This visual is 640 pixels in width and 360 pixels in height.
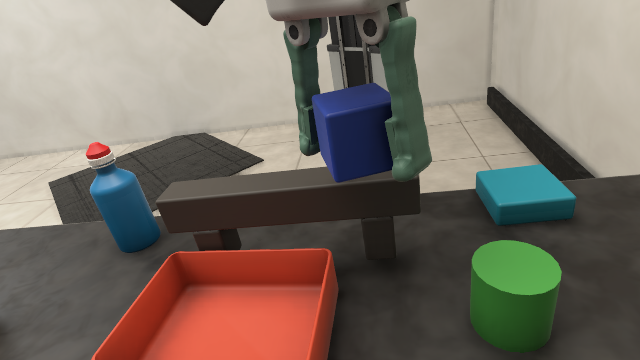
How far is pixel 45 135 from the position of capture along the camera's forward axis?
3.46 metres

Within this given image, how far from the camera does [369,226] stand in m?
0.35

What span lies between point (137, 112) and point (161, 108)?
229 mm

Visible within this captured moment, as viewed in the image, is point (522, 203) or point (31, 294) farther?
point (31, 294)

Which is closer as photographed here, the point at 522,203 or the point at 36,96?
the point at 522,203

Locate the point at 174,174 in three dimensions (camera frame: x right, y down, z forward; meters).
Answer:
(-0.997, -0.038, 2.584)

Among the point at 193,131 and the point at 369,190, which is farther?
the point at 193,131

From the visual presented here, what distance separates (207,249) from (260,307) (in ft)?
0.26

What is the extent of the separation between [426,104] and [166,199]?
2.86 m

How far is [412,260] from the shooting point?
392 mm

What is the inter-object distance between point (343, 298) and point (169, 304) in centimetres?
17.4

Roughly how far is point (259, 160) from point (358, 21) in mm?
2388

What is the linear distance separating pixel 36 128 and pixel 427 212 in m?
4.06

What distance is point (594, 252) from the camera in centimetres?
36.1

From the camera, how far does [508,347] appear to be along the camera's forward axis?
28.6cm

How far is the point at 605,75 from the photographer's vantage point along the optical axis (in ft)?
4.71

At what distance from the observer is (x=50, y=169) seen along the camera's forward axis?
3145mm

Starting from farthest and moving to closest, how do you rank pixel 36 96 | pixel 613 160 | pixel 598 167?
1. pixel 36 96
2. pixel 598 167
3. pixel 613 160

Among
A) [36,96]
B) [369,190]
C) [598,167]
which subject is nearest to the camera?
[369,190]

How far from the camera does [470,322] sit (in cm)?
31.6

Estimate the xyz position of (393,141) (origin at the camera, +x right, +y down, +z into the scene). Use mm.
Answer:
(45, -24, 231)

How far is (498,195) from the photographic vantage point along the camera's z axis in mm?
417

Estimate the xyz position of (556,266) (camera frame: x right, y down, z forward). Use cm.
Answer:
(17.3, 6.3, 27.6)
